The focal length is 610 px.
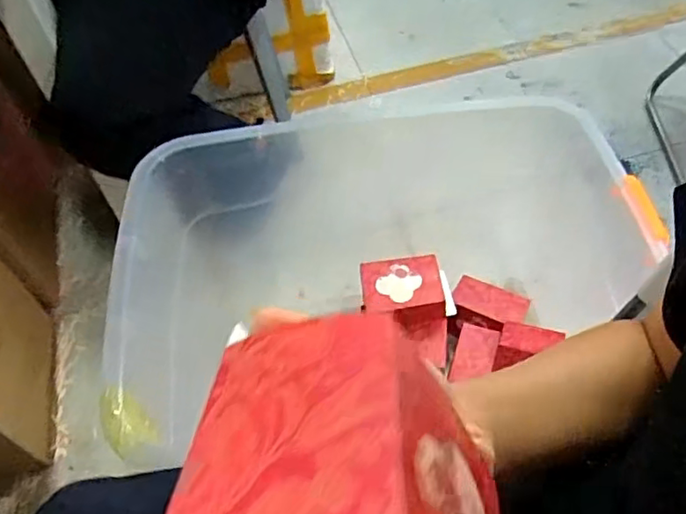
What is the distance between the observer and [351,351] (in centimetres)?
20.7

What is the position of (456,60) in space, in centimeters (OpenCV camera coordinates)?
(30.9, -53.2, 165.1)

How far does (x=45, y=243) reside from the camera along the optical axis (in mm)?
1294

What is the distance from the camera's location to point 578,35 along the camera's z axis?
1681mm

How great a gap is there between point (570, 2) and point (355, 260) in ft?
3.590

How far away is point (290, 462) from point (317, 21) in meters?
1.441

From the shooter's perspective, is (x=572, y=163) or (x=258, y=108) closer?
(x=572, y=163)

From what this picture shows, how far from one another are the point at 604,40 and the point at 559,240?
29.21 inches

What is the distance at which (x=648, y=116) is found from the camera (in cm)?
145.0

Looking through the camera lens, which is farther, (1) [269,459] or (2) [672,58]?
(2) [672,58]

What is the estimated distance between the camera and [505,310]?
1.004m

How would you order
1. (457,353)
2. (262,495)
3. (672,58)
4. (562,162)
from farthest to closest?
(672,58) → (562,162) → (457,353) → (262,495)

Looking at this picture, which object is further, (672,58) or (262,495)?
(672,58)

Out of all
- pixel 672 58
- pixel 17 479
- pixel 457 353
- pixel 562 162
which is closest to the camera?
pixel 457 353

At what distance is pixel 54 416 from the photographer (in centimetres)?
113.6

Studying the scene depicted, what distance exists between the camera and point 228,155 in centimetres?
93.3

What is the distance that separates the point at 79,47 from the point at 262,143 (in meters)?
0.536

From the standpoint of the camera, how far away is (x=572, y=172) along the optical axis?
1.169m

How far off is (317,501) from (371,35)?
168.6cm

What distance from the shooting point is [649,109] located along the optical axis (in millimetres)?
1457

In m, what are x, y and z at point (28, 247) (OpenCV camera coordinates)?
(-0.587, -0.015, 1.224)

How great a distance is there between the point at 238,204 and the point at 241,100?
63.8 cm

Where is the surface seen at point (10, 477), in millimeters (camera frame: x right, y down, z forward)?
(-536, 361, 1039)
